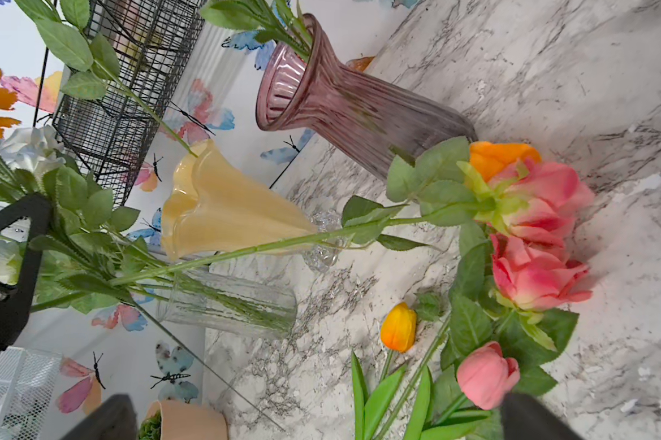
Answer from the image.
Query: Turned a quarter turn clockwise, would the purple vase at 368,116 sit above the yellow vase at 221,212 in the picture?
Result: No
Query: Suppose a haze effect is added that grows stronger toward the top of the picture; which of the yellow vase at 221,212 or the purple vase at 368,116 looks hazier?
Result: The purple vase
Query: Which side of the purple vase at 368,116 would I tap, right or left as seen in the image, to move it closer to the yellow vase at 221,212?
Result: Right
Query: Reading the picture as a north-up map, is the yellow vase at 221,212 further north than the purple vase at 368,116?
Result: No
